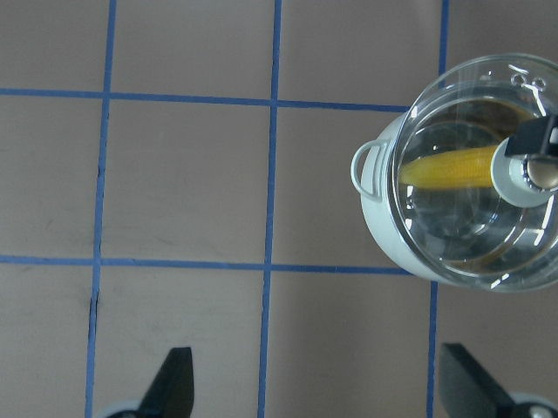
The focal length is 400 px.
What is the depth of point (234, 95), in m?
0.58
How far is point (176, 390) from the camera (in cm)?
12.4
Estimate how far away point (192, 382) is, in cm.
14.7
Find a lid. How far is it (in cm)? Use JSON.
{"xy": [485, 235], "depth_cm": 53.2}
